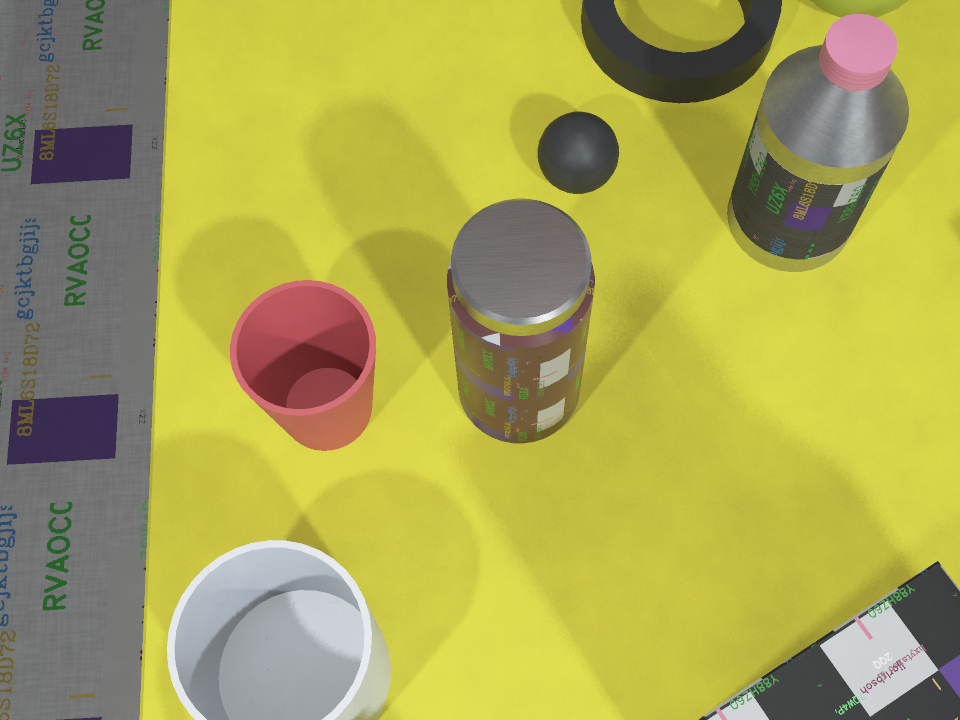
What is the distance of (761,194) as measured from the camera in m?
0.628

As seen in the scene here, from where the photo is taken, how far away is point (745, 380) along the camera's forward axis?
2.150 ft

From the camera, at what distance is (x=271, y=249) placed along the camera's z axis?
689 mm

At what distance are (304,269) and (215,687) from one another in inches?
8.63

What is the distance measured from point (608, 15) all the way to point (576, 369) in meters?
0.233

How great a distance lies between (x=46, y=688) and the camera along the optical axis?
120.2cm

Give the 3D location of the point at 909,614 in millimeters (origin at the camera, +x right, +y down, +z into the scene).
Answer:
(145, 86, 438)

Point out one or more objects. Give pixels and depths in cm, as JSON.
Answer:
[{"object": "ball", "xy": [578, 152], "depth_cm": 66.1}, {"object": "jar", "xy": [520, 317], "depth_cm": 50.8}]

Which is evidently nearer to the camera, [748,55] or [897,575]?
[897,575]

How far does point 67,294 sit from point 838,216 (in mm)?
945

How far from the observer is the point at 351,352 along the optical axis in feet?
2.077

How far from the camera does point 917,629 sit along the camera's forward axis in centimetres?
43.6

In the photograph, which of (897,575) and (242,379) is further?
(897,575)

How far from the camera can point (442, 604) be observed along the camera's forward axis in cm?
61.7

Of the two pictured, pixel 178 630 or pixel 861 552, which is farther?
pixel 861 552

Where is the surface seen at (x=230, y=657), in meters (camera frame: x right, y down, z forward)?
(-0.116, 0.139, 0.605)

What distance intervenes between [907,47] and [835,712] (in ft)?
1.429

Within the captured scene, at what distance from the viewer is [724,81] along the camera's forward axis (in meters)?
0.705
